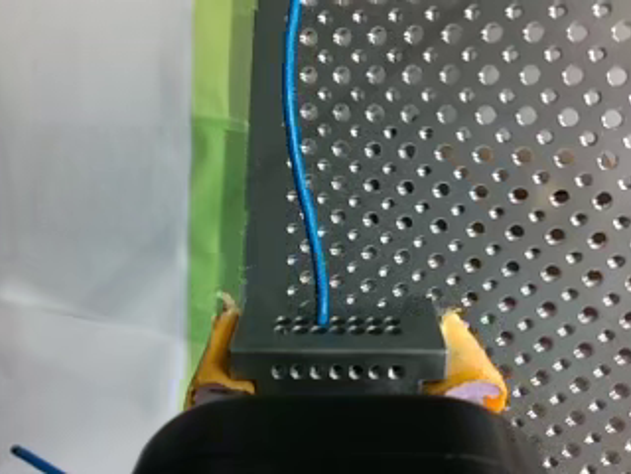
> Give me the depth of point (22, 139).
A: 45.3 cm
B: 32.3 cm
C: 63.6 cm
A
> Tell me the distance from the camera to the black connector at (338, 344).
A: 11.0 cm
B: 19.6 cm
A
> 88 cm — is point (271, 245) closer than that to the camera?
A: No
B: Yes
B
